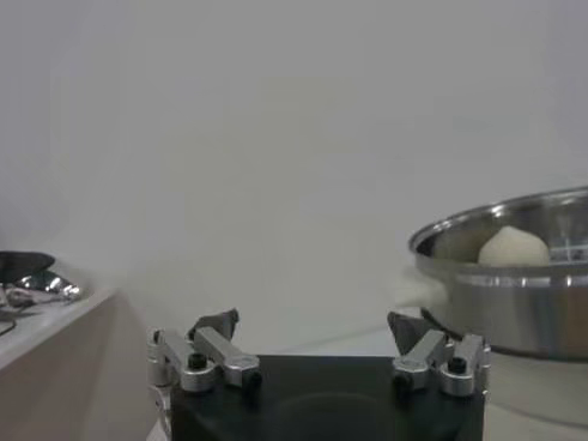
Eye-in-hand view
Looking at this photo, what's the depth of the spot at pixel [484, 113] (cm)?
67.9 cm.
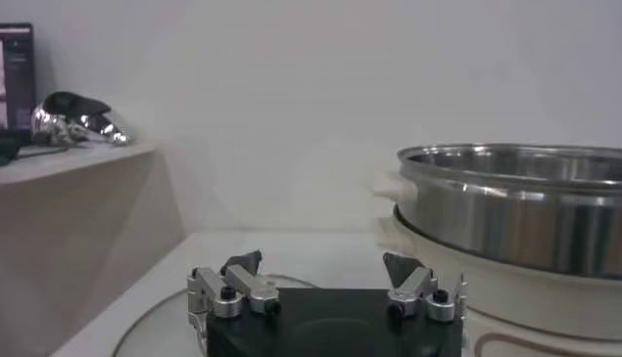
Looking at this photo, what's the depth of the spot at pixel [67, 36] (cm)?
69.9 cm.
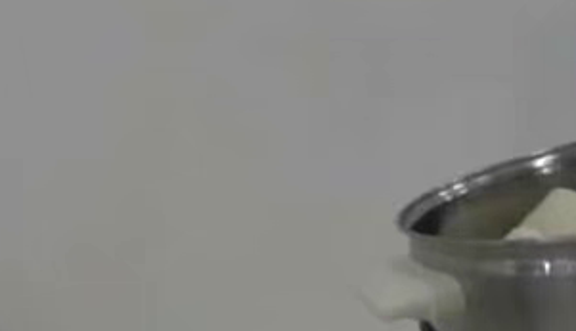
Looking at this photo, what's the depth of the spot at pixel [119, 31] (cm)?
68.1 cm.
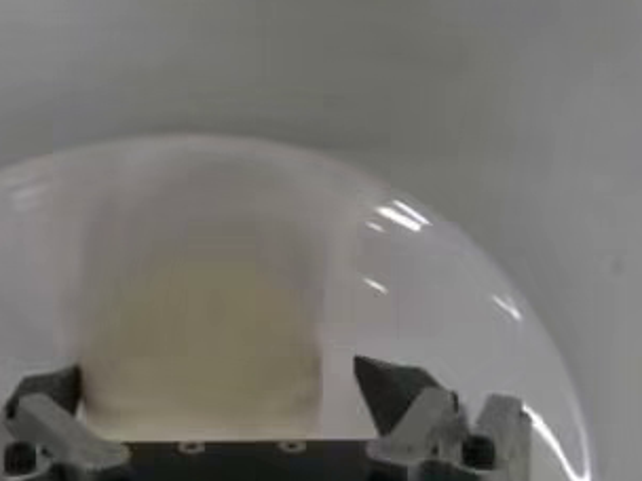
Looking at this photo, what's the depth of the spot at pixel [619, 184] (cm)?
30.0 cm.
